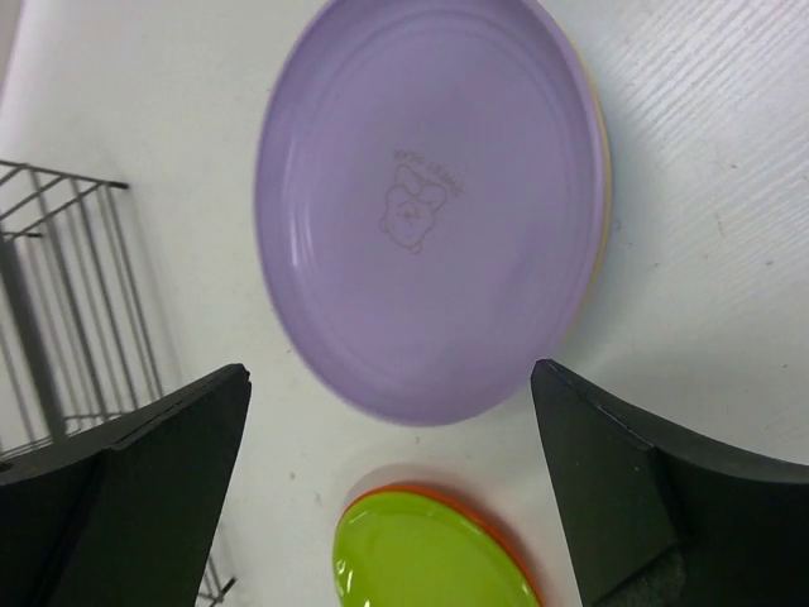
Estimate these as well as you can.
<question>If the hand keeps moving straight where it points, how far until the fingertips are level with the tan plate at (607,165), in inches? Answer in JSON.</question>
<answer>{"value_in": 3.4}</answer>
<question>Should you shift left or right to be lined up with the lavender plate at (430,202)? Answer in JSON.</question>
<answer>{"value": "right"}</answer>
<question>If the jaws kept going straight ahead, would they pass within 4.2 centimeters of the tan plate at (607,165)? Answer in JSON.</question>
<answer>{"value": false}</answer>
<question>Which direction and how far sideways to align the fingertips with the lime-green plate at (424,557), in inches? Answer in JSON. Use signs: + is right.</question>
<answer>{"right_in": 0.6}</answer>
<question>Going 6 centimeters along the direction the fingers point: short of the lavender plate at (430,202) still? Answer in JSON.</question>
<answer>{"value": true}</answer>
